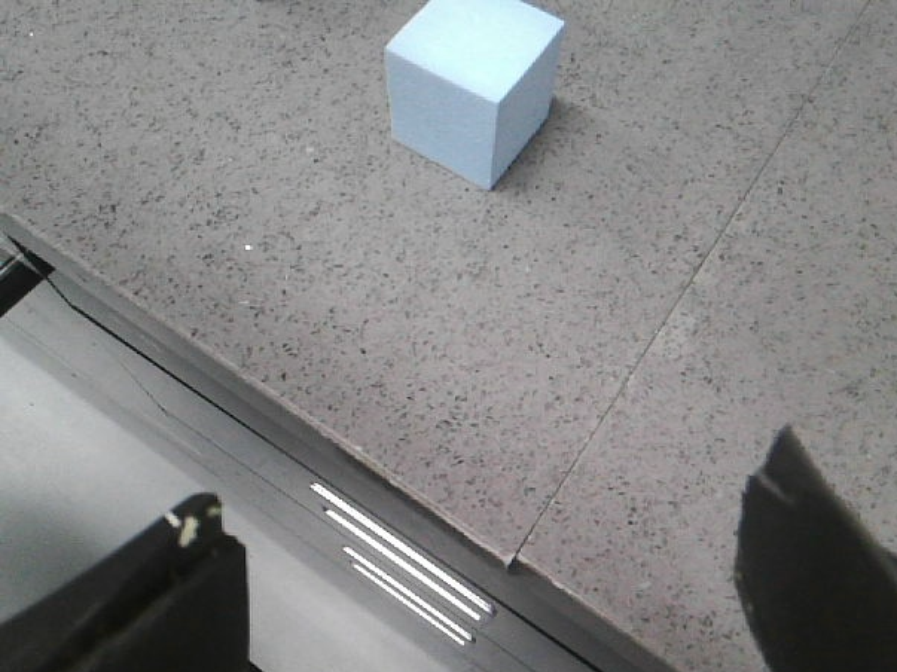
Q: For a straight-on approach to the blue block, what lateral and vertical repositioning does the gripper need first? Give it in mm.
A: Left 4 mm, then up 61 mm
Q: How deep is the blue block relative to the fingertips, in the gripper's pointing direction? Give it in mm.
A: Approximately 230 mm
